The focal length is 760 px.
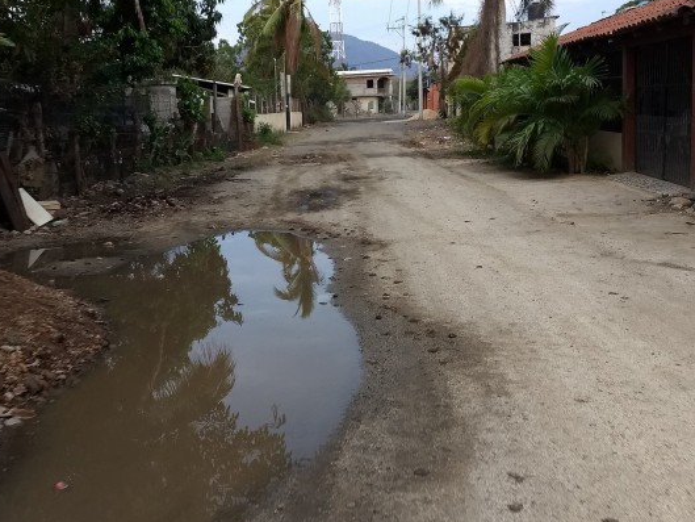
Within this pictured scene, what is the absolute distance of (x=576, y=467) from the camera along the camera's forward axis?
3.70 meters

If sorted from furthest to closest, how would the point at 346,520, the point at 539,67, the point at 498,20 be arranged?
the point at 498,20 → the point at 539,67 → the point at 346,520

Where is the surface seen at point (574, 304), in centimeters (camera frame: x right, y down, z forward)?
(186, 35, 641)

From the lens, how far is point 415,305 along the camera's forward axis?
6520 mm

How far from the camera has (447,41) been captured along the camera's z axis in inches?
1893

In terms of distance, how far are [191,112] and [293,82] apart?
28.6 meters

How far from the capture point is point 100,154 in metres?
13.9

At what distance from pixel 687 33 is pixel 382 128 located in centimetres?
3222

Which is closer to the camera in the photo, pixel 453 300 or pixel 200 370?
pixel 200 370

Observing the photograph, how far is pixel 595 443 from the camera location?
3929 mm

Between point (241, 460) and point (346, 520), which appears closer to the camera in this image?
point (346, 520)

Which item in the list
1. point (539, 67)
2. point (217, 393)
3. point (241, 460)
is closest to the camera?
point (241, 460)

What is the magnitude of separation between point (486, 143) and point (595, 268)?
32.9 ft

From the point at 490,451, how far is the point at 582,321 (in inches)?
93.4

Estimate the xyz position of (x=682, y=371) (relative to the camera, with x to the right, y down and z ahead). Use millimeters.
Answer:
(2058, 672, 4876)

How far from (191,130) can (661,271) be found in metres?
14.3

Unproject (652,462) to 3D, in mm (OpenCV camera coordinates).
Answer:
(1424, 937, 3729)

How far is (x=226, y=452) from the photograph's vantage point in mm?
3996

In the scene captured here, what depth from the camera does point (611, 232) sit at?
9.43m

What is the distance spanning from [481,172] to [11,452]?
13672mm

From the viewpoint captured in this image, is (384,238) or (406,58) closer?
(384,238)

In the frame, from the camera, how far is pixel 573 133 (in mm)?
14819

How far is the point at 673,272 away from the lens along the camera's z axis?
24.1 feet
